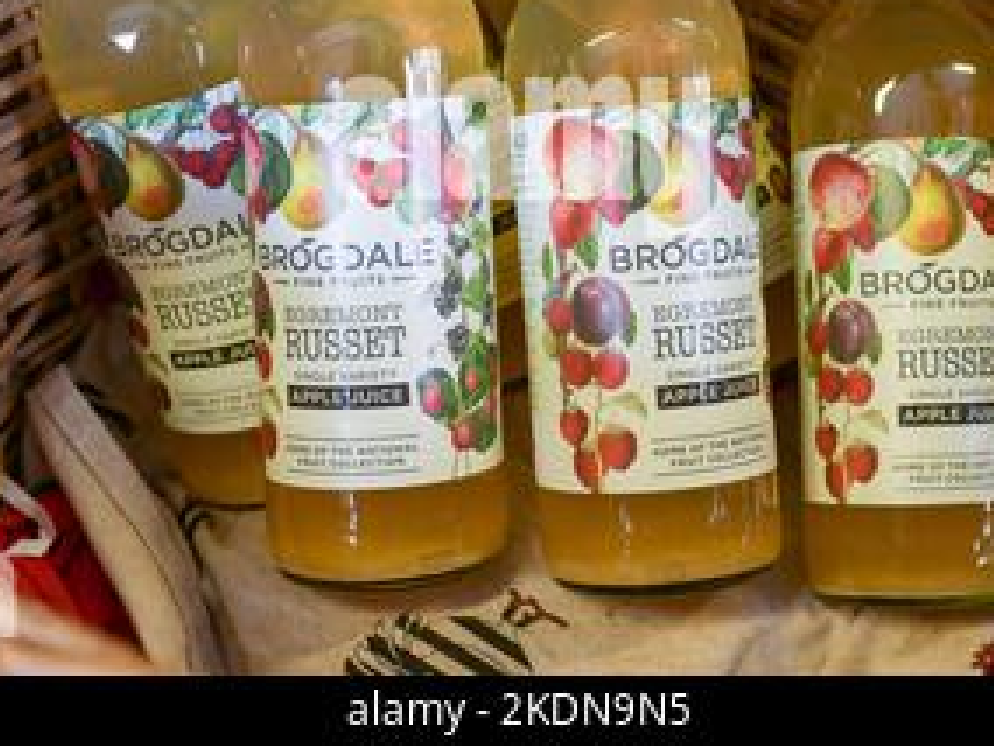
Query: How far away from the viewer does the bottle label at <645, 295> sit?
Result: Somewhere near 1032 mm.
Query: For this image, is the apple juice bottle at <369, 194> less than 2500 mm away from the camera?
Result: Yep
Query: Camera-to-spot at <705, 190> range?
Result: About 1034 mm.
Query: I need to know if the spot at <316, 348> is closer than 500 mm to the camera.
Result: Nope
